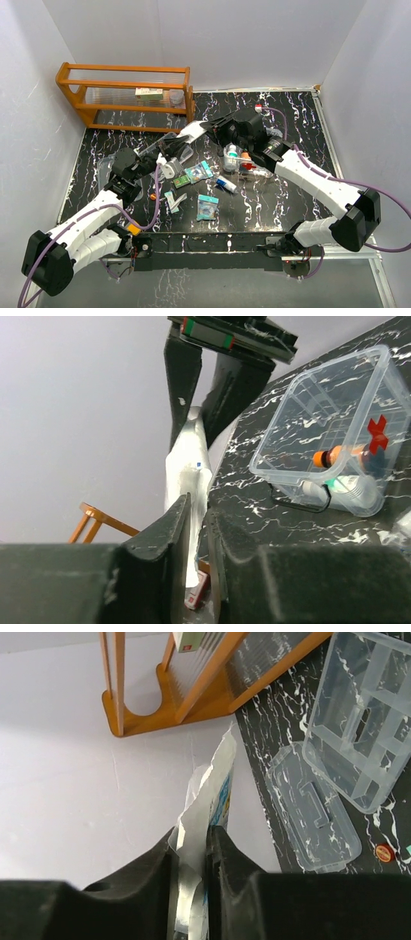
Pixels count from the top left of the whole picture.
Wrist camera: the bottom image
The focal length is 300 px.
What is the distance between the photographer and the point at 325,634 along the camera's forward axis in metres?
0.387

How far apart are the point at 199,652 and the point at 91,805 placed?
1.351 feet

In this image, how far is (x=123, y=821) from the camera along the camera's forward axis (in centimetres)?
69.4

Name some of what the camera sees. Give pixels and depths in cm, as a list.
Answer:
- divided tray insert (376, 711): 37.1 cm

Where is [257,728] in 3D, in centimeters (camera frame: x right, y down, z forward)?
(11.7, -12.9, 67.6)

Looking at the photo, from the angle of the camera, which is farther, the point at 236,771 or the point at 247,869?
the point at 236,771

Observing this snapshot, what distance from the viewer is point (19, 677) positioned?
677 mm

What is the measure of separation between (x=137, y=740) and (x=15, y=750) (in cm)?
26.7

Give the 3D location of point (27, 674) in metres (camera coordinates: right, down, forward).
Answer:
(-0.404, -0.252, 0.682)

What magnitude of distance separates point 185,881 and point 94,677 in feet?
2.315

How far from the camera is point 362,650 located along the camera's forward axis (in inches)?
14.49

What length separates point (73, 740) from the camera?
2.258 ft

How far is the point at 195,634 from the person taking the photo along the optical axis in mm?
416

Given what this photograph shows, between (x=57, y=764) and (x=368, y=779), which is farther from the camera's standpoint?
(x=57, y=764)

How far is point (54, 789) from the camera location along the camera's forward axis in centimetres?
66.8

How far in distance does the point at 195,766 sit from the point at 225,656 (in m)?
0.388

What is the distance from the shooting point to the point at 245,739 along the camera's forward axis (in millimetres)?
749

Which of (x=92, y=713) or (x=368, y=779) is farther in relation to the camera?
(x=92, y=713)
